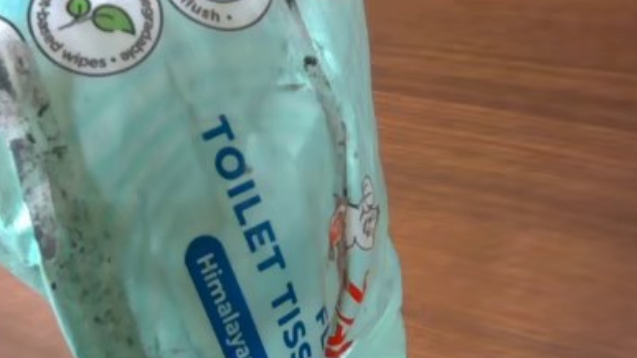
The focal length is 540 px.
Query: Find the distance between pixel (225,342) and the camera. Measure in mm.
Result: 64 mm
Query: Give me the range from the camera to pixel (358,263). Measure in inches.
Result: 4 in
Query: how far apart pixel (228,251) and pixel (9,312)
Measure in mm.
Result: 261 mm
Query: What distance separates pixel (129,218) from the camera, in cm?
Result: 6 cm
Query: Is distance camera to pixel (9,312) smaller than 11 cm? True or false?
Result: False
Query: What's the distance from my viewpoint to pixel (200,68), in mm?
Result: 65 mm
